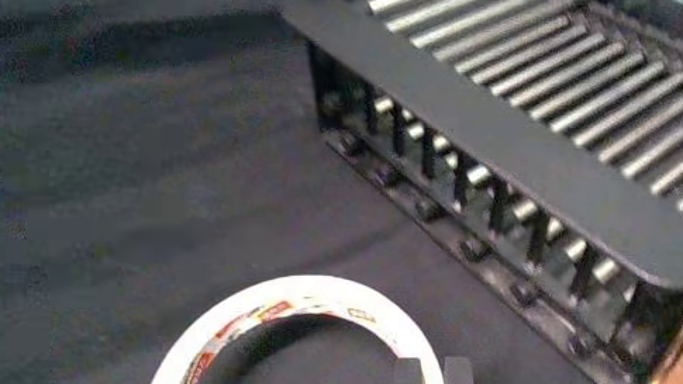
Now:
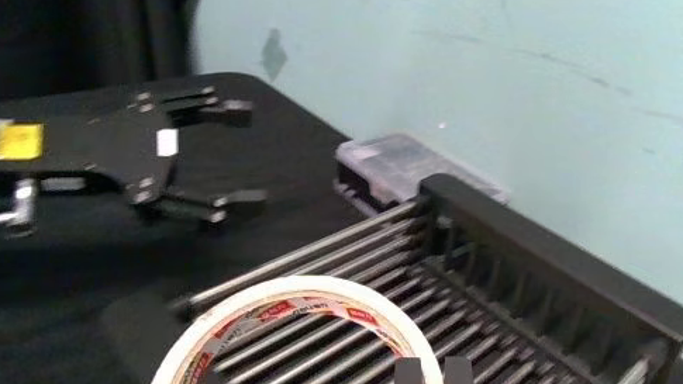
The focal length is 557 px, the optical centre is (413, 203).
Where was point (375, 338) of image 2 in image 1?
[548, 77]
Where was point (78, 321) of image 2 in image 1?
[239, 75]
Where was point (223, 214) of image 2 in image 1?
out of view
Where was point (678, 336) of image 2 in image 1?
out of view
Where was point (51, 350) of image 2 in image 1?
[221, 98]
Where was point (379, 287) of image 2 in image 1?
[543, 35]
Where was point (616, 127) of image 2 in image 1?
out of view
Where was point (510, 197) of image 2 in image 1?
out of view
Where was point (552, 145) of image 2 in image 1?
out of view
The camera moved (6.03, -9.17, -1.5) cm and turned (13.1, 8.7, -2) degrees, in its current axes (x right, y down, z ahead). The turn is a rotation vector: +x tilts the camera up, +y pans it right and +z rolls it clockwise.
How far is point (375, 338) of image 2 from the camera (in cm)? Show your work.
In image 1: (548, 77)
Lens distortion: small
Corrected for the turn = (548, 77) rotated by (-13.1, -8.7, 2) degrees = (460, 211)
Shift in y = 211 - 338 = -127 px
Pixels from centre = 211 - 203 = 8 px
Depth = (focal length × move down - pixels from centre × move ahead) / shift = (557 × (-9.17) - 8 × (-1.5)) / (-127) = (-5107.69 - (-12)) / (-127) = -5095.69 / (-127) = 40.1 cm
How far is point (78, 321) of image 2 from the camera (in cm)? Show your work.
In image 1: (239, 75)
Lens distortion: small
Corrected for the turn = (239, 75) rotated by (-13.1, -8.7, 2) degrees = (150, 193)
Shift in y = 193 - 321 = -128 px
Pixels from centre = 193 - 203 = -10 px
Depth = (focal length × move down - pixels from centre × move ahead) / shift = (557 × (-9.17) - (-10) × (-1.5)) / (-128) = (-5107.69 - 15) / (-128) = -5122.69 / (-128) = 40.0 cm
